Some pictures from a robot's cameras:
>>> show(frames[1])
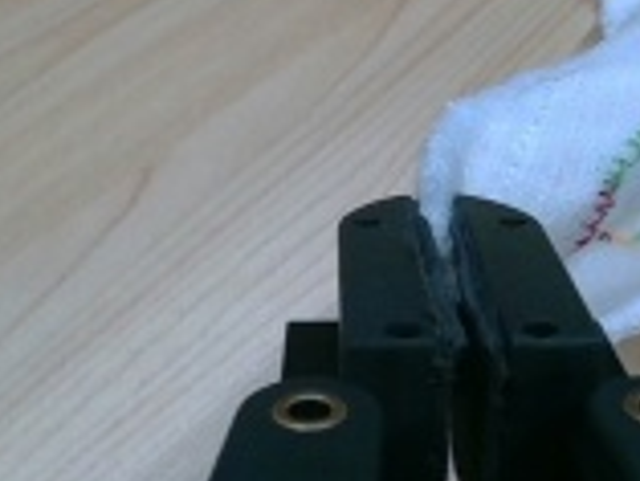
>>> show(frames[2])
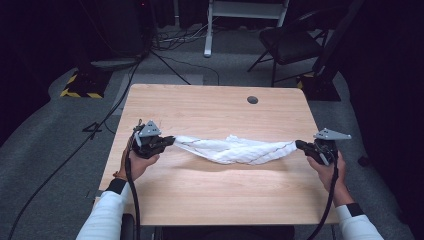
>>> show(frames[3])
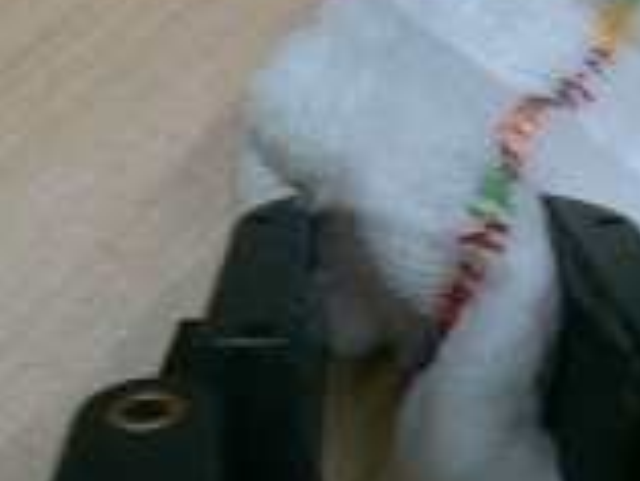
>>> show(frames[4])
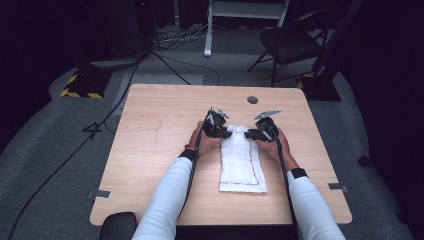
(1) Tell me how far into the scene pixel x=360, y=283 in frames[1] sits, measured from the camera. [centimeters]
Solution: 9.5 centimetres.
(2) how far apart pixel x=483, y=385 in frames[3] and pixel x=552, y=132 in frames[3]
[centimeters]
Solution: Just about 3.6 centimetres.
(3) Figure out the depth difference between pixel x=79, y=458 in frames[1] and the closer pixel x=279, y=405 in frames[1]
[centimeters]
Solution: 11.9 centimetres, approximately.
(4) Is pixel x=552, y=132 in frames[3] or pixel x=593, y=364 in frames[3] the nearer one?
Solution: Pixel x=593, y=364 in frames[3] is closest.
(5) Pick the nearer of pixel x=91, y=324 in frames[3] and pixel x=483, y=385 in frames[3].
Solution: Looks like pixel x=483, y=385 in frames[3].
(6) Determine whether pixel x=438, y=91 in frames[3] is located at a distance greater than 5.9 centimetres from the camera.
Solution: Yes.
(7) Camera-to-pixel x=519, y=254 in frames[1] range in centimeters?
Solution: Approximately 9.9 centimetres.
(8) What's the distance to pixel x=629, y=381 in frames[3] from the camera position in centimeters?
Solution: I'd say 7.0 centimetres.
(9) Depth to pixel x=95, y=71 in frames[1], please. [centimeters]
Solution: Estimated at 27.9 centimetres.
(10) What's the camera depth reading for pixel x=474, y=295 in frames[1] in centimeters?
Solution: Around 9.6 centimetres.
